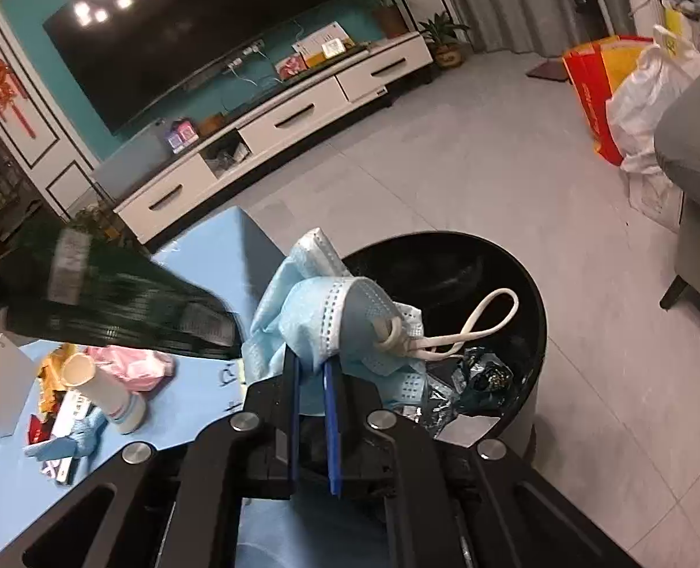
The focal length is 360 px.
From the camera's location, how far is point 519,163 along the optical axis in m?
1.018

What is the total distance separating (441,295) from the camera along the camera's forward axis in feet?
1.123

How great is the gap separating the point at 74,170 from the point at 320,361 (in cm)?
242.2

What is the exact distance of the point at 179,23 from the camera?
140.3 centimetres

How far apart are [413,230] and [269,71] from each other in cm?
147.2

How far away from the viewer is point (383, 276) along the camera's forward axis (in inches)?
13.41

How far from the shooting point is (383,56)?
168.0 centimetres

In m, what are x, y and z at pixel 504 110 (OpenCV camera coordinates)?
(0.688, -0.733, 1.304)

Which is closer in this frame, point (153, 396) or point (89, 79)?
point (153, 396)

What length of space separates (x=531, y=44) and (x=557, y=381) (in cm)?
210.8

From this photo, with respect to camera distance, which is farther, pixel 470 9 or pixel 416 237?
pixel 470 9

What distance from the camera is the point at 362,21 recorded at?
176.2cm

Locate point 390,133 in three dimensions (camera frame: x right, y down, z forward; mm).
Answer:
(206, -714, 1592)

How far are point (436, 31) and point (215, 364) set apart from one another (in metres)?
2.377

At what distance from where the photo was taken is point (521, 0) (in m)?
1.381

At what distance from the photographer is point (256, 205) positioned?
1.658 metres

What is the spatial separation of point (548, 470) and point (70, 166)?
8.532 ft

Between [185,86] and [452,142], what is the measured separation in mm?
1517

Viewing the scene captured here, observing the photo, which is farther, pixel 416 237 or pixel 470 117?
pixel 470 117

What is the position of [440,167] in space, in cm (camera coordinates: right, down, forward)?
(33.1, -41.3, 120.2)

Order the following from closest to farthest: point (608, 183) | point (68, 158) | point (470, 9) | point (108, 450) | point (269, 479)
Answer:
1. point (269, 479)
2. point (108, 450)
3. point (608, 183)
4. point (68, 158)
5. point (470, 9)

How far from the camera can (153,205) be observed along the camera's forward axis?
5.599 feet

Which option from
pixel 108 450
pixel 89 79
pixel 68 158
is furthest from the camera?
pixel 68 158
